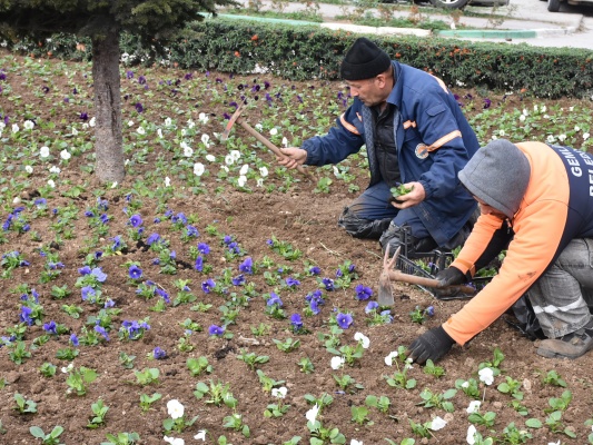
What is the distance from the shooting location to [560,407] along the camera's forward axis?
3.45 m

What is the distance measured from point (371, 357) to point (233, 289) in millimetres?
957

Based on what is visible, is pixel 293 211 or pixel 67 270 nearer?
pixel 67 270

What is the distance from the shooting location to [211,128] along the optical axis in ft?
23.1

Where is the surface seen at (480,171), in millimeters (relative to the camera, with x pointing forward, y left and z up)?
(3635, -756, 209)

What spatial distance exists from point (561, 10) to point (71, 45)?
10306 mm

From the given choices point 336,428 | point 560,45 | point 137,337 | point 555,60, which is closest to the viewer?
point 336,428

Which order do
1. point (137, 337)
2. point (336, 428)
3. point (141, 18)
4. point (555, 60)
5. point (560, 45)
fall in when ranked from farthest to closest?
point (560, 45) > point (555, 60) > point (141, 18) > point (137, 337) > point (336, 428)

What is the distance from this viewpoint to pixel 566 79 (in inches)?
324

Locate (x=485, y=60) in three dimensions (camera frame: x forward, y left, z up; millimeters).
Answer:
(8287, -1777, 1521)

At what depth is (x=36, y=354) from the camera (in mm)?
3774

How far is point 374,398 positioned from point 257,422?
1.54 feet

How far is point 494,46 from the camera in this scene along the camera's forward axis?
8.56 metres

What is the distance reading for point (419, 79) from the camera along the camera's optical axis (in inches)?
193

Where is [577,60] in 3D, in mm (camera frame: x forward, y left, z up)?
(8142, -2604, 1498)

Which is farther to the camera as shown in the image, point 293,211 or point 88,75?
point 88,75

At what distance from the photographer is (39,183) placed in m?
5.86

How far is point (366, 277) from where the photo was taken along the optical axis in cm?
477

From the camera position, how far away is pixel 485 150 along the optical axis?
3.65 metres

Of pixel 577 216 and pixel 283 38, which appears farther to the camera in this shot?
pixel 283 38

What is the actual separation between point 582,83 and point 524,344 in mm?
4807

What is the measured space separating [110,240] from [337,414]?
2.05 m

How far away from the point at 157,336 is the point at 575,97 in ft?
18.4
